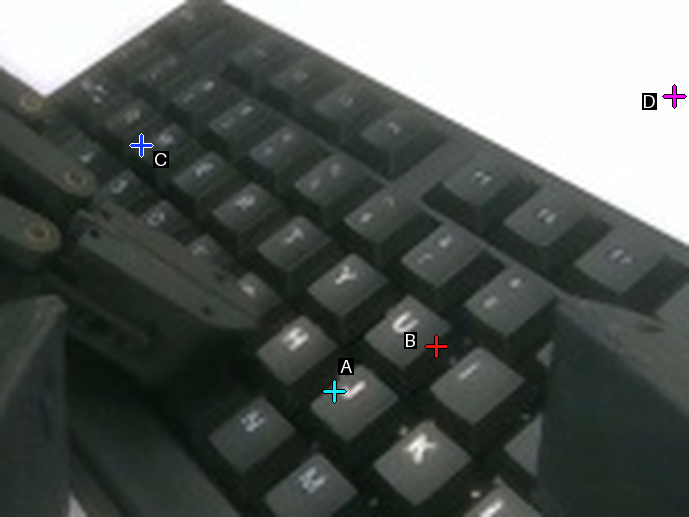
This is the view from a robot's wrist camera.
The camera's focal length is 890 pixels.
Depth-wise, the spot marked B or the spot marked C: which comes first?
The closer one is the spot marked B.
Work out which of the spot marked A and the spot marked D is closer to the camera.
Looks like the spot marked A.
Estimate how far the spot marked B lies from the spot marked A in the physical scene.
They're about 2.3 cm apart.
